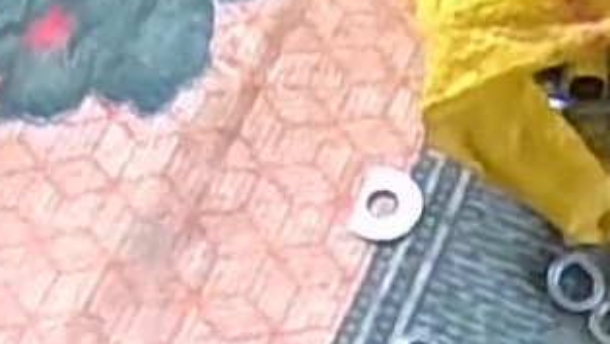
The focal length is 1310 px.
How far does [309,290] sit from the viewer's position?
0.30m

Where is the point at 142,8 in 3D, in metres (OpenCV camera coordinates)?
(-0.042, -0.042, 0.341)

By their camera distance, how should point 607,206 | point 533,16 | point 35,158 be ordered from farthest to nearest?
point 35,158 > point 607,206 > point 533,16

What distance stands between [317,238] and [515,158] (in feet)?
0.17

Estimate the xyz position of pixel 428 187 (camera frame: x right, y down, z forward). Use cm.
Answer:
(2.9, 0.4, 31.0)

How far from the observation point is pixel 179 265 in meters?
0.30

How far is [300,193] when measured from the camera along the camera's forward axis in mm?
311

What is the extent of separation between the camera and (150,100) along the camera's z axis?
324 mm

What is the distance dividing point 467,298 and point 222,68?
0.08 m

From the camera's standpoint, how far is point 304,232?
30.6cm

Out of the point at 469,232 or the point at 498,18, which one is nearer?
the point at 498,18

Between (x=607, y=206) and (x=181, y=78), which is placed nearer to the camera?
(x=607, y=206)

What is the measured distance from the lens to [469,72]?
25.5 cm

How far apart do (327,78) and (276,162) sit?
0.03m

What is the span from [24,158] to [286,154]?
63 millimetres

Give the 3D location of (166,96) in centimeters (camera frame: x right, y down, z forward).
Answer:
(-3.4, -1.9, 32.4)

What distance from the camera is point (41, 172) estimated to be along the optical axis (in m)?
0.32

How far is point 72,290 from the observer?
296mm

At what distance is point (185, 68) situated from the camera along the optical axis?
32.8 centimetres

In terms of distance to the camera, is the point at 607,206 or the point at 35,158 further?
the point at 35,158

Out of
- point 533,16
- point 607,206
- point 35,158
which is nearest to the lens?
point 533,16

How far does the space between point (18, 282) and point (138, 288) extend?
0.089 ft

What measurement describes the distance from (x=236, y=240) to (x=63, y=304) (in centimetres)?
4.1
